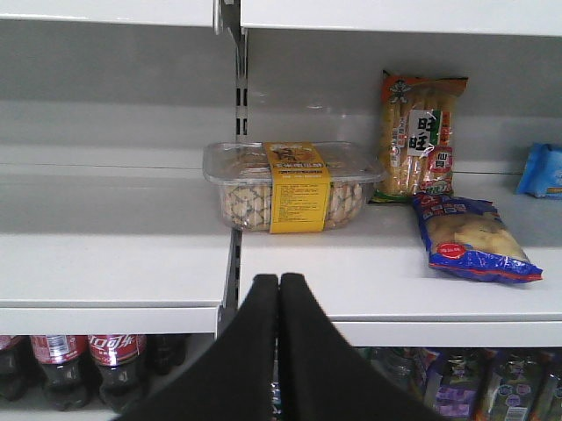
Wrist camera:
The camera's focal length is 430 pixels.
Say whether the surface at (342, 391) is located less than 4cm from the camera that shot this. Write 1 for yes and 0 for no.
=> 0
Roughly how far is the surface at (342, 391) from the surface at (262, 199) in the actual scene?
=> About 49.0cm, straight-line.
Estimate how far from the lens the surface at (333, 319) is.
=> It's 43.7cm away.
Estimate the true distance between the surface at (212, 382) and the surface at (253, 92).
=> Somewhere around 66.8cm.
How far is the surface at (333, 319) away from the surface at (520, 105)?
=> Around 53.0cm.
What's the camera depth reading for the surface at (262, 199)?
=> It's 55.4cm away.
How far does the camera sit from the surface at (224, 121)?
=> Depth: 72.3cm.
How far is the surface at (212, 382) from me, looking through this camera?
=> 6.7cm from the camera.
